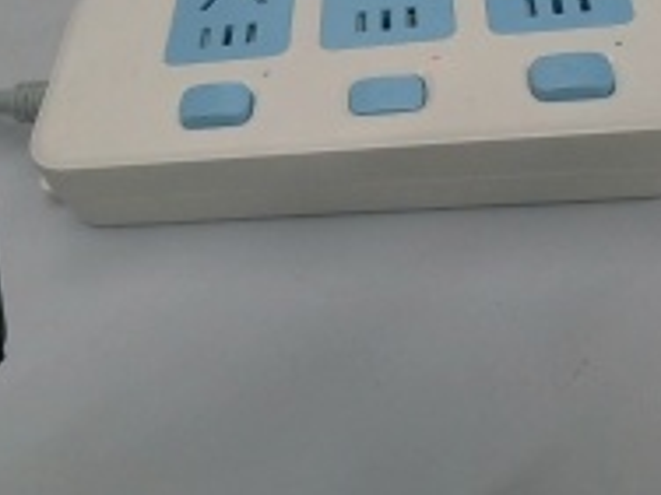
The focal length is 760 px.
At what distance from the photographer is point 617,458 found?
0.159 meters

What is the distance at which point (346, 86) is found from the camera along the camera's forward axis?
0.184 metres

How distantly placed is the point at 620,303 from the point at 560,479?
4.3cm

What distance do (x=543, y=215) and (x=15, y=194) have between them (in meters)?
0.150

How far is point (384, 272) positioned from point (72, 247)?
3.44 inches

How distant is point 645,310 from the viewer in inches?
6.86

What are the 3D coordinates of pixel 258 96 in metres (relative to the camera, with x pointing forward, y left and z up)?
(0.188, 0.018, 0.038)

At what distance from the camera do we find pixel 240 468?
0.170 meters

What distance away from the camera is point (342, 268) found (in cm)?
19.2

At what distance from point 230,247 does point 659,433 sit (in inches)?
4.27

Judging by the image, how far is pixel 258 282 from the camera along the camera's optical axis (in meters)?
0.193

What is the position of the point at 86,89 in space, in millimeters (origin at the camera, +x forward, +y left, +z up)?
(199, 66, 42)

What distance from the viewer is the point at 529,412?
16.7 cm

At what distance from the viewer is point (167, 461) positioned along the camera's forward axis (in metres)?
0.174

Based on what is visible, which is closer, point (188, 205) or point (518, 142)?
point (518, 142)

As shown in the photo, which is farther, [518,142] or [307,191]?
[307,191]

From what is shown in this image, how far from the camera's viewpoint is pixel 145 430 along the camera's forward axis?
0.178 m

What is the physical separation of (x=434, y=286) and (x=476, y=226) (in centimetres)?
2.0

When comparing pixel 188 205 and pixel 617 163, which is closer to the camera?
pixel 617 163

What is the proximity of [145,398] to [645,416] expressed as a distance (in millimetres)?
111

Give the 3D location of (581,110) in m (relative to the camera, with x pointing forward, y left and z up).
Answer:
(0.169, -0.056, 0.031)
